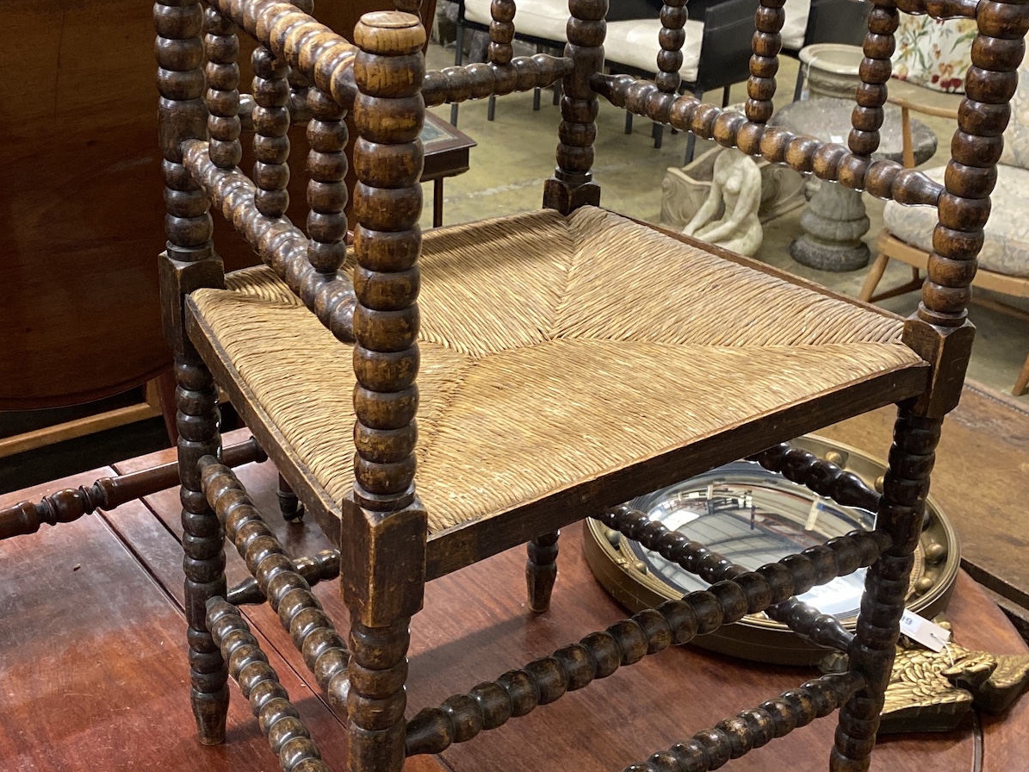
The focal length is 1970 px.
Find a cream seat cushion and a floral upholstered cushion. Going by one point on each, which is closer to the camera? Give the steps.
Cream seat cushion: pixel (554, 355), depth ≈ 146.3 cm
Floral upholstered cushion: pixel (1020, 224), depth ≈ 345.5 cm
Compare the depths: 146.3 < 345.5
Closer: cream seat cushion
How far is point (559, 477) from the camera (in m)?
1.287
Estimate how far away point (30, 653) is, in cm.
170.2
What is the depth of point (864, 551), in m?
1.479
